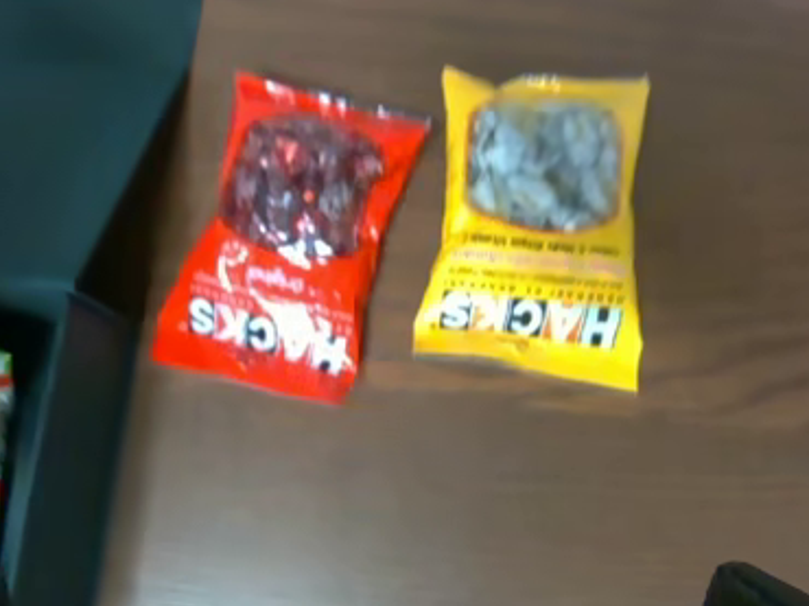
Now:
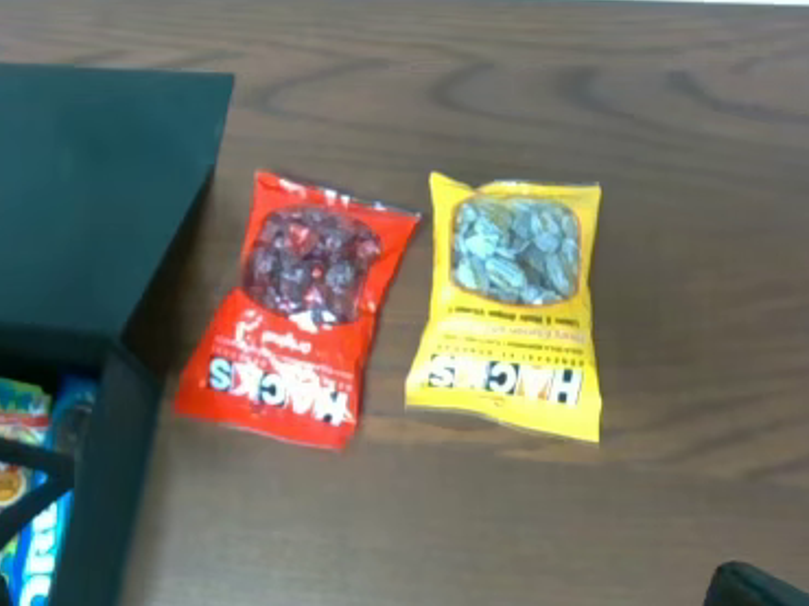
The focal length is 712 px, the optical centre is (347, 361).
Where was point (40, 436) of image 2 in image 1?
[1, 397]
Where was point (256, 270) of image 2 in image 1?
[238, 194]
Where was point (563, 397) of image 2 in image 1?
[596, 338]
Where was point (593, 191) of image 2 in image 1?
[640, 86]
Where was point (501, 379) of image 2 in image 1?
[525, 319]
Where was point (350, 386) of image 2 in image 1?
[350, 328]
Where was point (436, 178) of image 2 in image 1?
[449, 75]
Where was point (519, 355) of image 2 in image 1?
[546, 291]
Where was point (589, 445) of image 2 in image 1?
[625, 393]
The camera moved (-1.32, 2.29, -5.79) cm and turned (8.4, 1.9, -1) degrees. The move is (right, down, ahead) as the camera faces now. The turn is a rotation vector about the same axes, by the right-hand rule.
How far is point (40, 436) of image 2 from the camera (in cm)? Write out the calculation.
Same point in image 1: (1, 397)
Lens distortion: small
Without the rotation = (1, 397) rotated by (-8.4, -1.9, 1) degrees = (-37, 498)
Disparity in x = -37 - 40 = -77 px
Pixels from centre = -37 - 347 = -384 px
Depth = (focal length * move right - pixels from centre * move ahead) / disparity = (712 * (-1.32) - (-384) * (-5.79)) / (-77) = (-939.84 - 2223.36) / (-77) = -3163.2 / (-77) = 41.1 cm
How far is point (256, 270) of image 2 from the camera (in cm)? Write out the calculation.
Same point in image 1: (238, 194)
Lens distortion: small
Without the rotation = (238, 194) rotated by (-8.4, -1.9, 1) degrees = (218, 299)
Disparity in x = 218 - 256 = -38 px
Pixels from centre = 218 - 347 = -129 px
Depth = (focal length * move right - pixels from centre * move ahead) / disparity = (712 * (-1.32) - (-129) * (-5.79)) / (-38) = (-939.84 - 746.91) / (-38) = -1686.75 / (-38) = 44.4 cm
